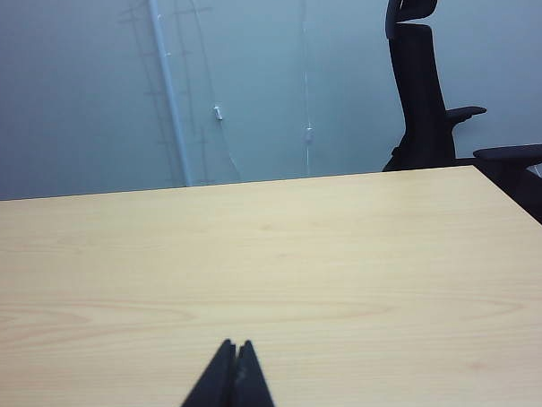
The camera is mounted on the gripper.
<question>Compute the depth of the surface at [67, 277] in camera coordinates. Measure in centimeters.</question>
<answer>Depth: 51.9 cm.</answer>
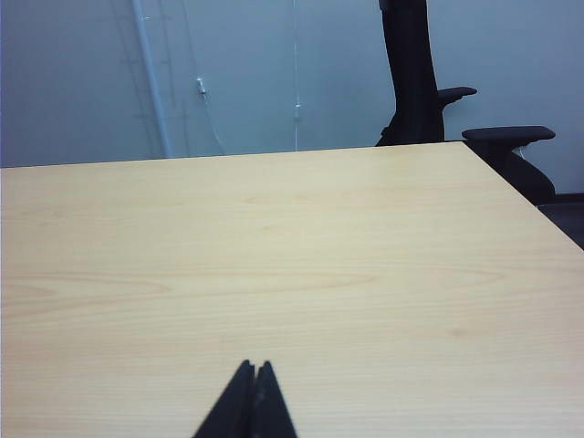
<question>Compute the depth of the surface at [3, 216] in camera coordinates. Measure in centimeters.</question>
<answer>Depth: 56.4 cm.</answer>
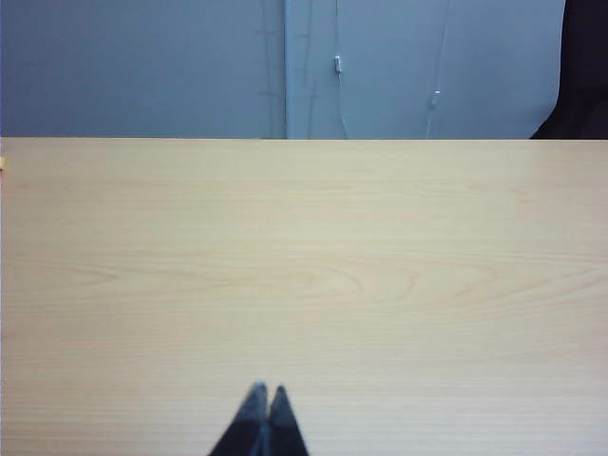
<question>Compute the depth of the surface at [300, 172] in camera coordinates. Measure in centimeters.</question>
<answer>Depth: 61.7 cm.</answer>
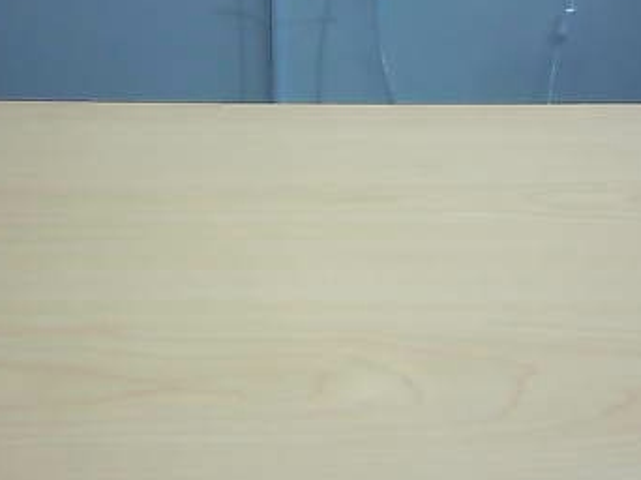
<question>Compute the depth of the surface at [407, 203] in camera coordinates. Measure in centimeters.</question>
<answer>Depth: 56.8 cm.</answer>
